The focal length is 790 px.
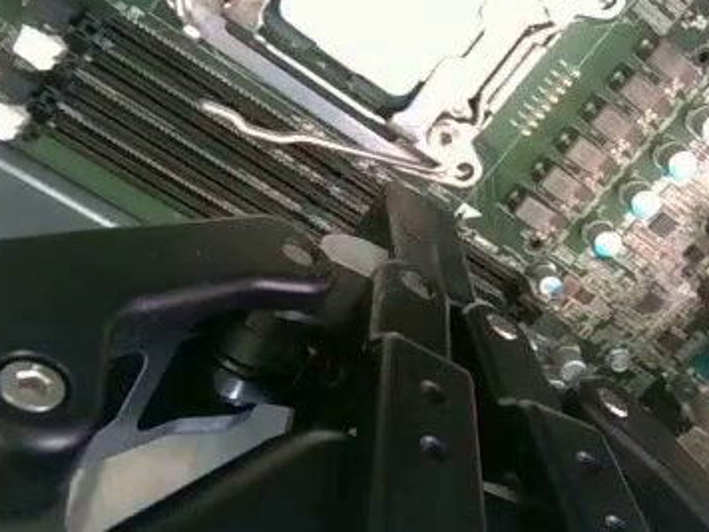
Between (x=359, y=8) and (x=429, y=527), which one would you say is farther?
(x=359, y=8)

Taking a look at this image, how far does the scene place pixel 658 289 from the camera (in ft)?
0.793

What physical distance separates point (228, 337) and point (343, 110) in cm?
11.4

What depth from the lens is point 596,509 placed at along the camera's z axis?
0.085 meters

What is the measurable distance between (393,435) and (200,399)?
0.035m

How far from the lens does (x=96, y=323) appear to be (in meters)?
0.081

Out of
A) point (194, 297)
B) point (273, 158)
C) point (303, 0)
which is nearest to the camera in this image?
point (194, 297)

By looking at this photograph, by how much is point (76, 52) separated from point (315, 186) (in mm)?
69

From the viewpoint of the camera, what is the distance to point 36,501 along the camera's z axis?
71 millimetres

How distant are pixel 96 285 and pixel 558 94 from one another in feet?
0.512

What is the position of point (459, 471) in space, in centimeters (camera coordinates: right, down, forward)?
(1.1, 2.1, 8.2)

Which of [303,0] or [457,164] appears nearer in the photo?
[303,0]

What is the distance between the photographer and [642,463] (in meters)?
0.106

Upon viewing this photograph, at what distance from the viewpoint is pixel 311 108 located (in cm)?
20.7

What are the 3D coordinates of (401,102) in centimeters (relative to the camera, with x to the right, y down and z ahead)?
(1.2, -4.2, 20.4)

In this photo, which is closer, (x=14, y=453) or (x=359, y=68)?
(x=14, y=453)

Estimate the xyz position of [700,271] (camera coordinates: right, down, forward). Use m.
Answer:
(0.105, 0.002, 0.239)

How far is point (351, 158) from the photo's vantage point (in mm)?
215

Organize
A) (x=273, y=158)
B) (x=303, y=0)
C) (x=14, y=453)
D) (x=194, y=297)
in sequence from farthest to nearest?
(x=273, y=158), (x=303, y=0), (x=194, y=297), (x=14, y=453)

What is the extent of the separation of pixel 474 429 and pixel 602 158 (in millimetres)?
142

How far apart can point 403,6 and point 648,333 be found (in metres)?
0.132

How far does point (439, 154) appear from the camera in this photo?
21.0 centimetres

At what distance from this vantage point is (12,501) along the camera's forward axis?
0.069 metres
